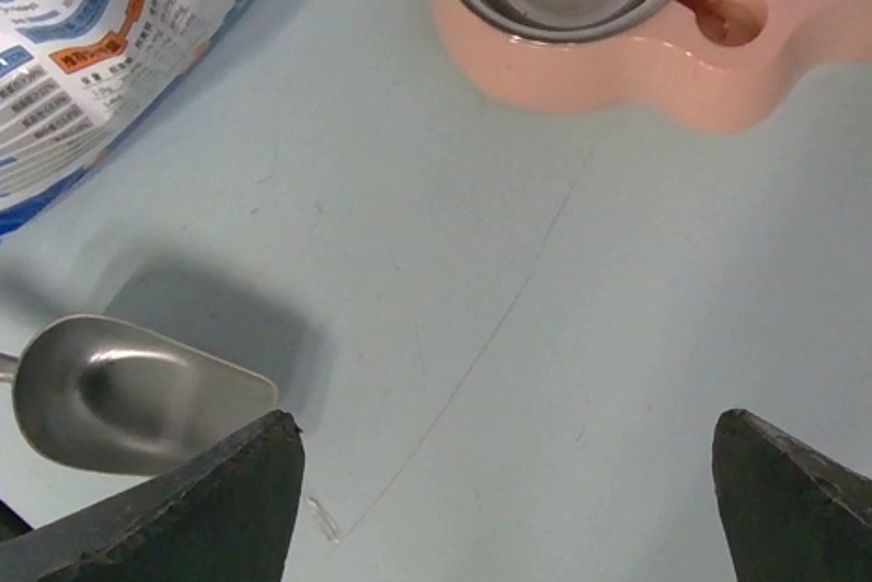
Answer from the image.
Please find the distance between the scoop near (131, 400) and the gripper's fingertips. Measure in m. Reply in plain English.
approx 0.358 m

